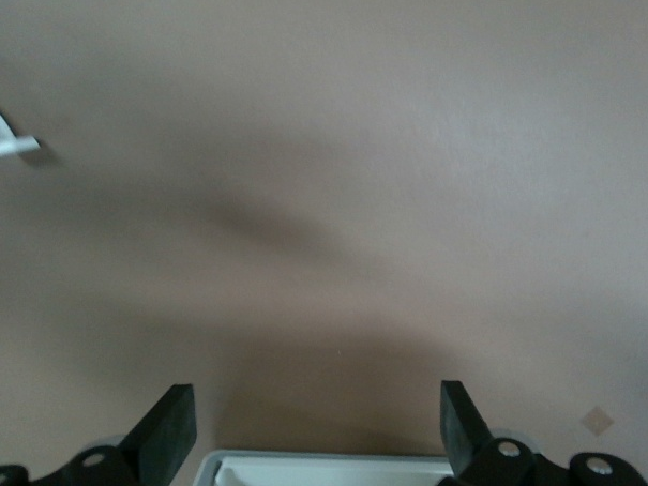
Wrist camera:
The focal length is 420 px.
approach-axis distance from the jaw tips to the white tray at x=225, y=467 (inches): 8.3
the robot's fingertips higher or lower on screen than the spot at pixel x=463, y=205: lower
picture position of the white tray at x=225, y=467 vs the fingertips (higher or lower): lower
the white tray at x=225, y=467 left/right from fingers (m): 0.104 to the left
